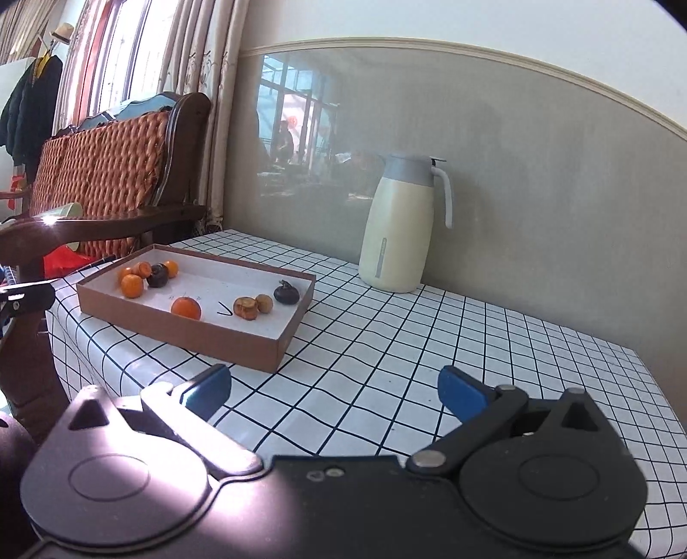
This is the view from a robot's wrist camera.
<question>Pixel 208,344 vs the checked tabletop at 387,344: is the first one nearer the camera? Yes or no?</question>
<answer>Yes</answer>
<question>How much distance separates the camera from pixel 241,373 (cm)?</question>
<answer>It's roughly 34.5 centimeters from the lens.</answer>
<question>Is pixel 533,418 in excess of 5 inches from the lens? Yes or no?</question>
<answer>No</answer>
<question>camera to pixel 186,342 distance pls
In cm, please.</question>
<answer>Approximately 35.8 centimeters.</answer>
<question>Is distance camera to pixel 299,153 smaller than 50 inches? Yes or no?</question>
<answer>Yes</answer>
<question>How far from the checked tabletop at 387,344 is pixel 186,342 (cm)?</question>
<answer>It comes to 27.2 centimeters.</answer>
